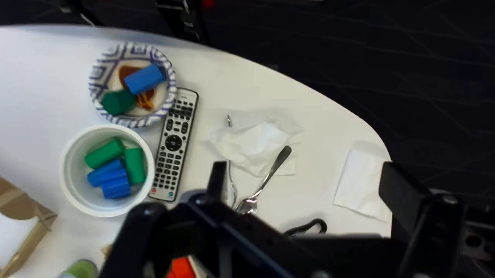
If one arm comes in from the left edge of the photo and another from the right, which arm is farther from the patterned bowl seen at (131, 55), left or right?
right
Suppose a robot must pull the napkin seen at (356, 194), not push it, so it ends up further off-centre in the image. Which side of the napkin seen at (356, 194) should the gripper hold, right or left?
right
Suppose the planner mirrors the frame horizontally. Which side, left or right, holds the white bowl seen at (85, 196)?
right
